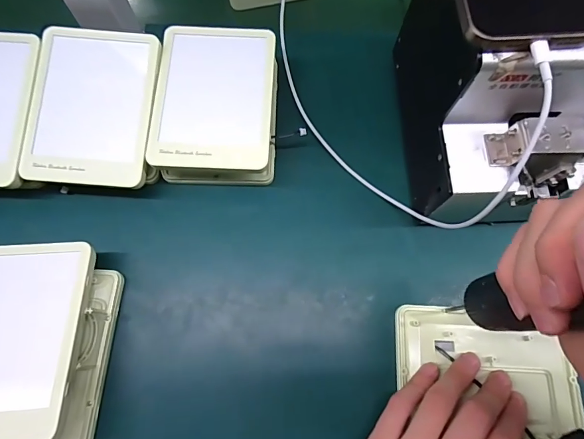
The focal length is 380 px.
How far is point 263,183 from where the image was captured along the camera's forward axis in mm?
343

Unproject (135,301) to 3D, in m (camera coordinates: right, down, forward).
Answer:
(-0.128, 0.067, 0.318)

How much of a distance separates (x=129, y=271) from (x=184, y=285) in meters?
0.049

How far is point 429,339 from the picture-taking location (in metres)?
0.296

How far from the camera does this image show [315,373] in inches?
12.05

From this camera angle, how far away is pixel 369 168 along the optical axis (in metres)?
0.353

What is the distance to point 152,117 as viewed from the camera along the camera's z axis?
323 millimetres

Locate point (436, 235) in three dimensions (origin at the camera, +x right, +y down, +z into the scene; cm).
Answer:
(12.3, 1.3, 32.6)

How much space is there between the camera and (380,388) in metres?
0.300

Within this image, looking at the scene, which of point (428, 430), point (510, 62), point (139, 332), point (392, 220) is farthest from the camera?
point (392, 220)

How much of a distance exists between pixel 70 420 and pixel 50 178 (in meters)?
0.185

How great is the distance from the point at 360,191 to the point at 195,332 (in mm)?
183

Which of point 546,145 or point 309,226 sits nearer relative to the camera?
point 546,145

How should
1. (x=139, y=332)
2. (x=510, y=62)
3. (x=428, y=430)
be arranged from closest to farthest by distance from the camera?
(x=510, y=62) < (x=428, y=430) < (x=139, y=332)

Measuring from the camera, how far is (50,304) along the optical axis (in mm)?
350

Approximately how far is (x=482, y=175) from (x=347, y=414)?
0.204 meters

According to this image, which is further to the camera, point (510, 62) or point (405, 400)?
point (405, 400)

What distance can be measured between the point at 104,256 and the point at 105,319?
0.055 metres

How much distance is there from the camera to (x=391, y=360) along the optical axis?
0.306 metres

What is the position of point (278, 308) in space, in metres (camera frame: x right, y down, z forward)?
(-0.011, 0.073, 0.318)

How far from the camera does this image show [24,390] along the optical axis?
0.323 metres

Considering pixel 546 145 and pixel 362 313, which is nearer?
pixel 546 145

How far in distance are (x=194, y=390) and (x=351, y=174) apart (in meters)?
0.220
